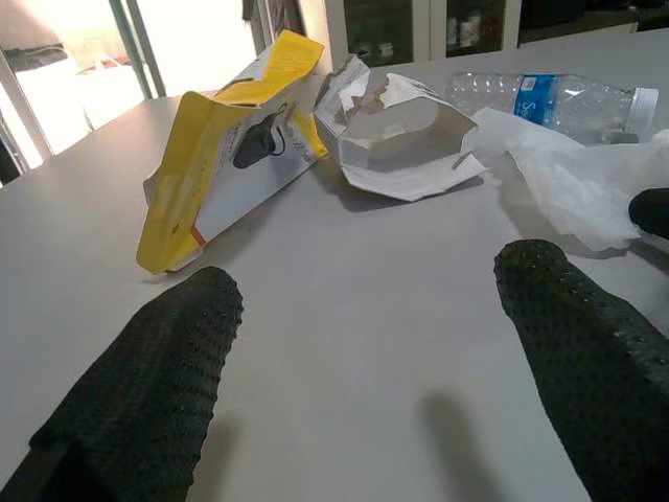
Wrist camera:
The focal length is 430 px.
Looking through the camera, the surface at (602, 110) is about 0.292 m away.
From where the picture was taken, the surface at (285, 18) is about 1.417 m away.
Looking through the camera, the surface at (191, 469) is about 0.074 m away.
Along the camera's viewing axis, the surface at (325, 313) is 0.183 m out.
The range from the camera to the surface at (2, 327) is 0.202 m.
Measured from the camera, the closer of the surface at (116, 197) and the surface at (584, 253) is the surface at (584, 253).
